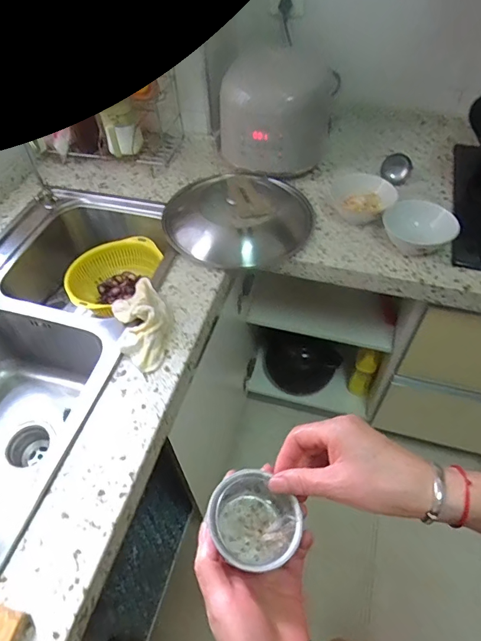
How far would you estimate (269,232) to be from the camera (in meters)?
0.90

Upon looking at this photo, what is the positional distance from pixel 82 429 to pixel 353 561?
3.327ft

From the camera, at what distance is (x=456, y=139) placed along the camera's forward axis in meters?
1.03

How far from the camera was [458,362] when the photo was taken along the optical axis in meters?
0.98

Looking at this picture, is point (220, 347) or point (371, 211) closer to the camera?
point (371, 211)

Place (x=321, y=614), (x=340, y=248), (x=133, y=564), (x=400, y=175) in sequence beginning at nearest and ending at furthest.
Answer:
(x=340, y=248) < (x=400, y=175) < (x=133, y=564) < (x=321, y=614)

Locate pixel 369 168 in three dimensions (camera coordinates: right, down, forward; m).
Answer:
(0.305, -0.361, 1.002)

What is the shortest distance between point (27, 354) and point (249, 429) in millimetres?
766

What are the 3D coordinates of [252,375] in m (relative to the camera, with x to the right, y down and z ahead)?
(0.037, 0.177, 1.355)

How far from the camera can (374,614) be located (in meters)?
1.17

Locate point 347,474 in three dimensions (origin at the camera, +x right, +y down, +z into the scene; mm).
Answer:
(80, 116, 317)

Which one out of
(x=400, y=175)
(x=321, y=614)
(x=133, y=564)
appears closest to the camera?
(x=400, y=175)

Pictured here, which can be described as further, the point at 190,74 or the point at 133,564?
the point at 133,564

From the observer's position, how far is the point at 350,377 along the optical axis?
1.33m

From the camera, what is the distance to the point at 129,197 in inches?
38.84

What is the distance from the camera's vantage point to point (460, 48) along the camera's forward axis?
1010 millimetres

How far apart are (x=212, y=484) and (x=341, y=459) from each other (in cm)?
112.8

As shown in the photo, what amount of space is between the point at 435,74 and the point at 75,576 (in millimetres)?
1349

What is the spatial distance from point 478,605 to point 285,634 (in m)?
1.12

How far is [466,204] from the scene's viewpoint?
3.201ft

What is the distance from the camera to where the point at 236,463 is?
1.39 m

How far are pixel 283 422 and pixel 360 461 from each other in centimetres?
113.2

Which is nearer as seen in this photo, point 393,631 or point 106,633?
point 106,633
